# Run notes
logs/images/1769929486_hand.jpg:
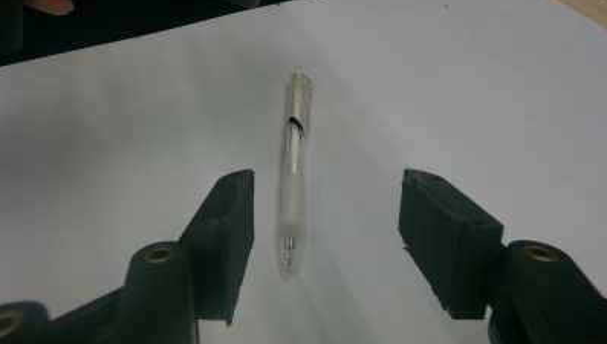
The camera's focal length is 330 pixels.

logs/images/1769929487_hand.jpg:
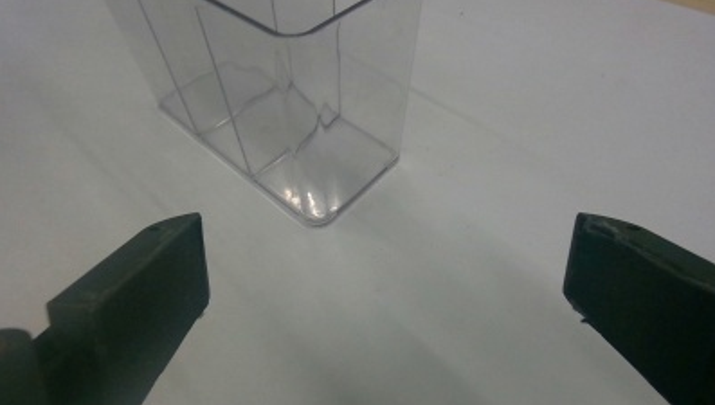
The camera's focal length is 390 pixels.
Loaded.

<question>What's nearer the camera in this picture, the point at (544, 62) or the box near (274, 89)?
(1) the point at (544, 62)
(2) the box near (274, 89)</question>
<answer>2</answer>
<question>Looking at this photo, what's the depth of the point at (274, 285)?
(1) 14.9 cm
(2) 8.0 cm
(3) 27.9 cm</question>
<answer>1</answer>
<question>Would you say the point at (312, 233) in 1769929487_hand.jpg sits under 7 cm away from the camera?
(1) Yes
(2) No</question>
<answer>2</answer>
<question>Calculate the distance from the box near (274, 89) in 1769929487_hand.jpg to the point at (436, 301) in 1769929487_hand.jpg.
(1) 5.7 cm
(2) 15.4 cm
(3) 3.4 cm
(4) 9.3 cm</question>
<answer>4</answer>
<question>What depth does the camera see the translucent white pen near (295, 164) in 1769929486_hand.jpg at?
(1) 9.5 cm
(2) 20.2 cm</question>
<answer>2</answer>
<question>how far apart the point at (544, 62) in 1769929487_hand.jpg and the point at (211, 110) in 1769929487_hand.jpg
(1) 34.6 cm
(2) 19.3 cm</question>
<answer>2</answer>
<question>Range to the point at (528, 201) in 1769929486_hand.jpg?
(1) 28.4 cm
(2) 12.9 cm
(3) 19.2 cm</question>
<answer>3</answer>
